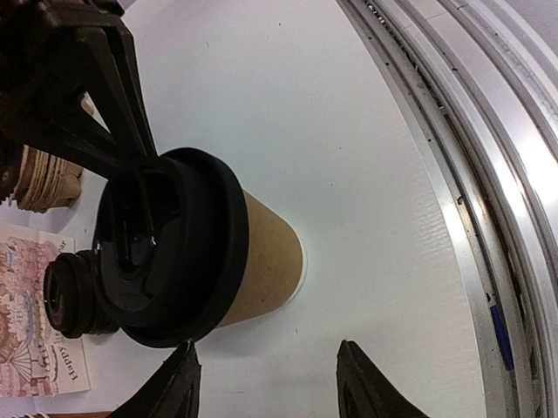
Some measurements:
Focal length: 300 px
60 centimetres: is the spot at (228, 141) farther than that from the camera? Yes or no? no
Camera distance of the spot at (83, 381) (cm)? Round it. 27 centimetres
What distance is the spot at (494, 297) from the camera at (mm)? 137 millimetres
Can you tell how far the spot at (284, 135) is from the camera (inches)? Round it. 9 inches
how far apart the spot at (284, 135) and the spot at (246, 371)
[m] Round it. 0.17 metres
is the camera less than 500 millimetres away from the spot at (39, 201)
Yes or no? yes
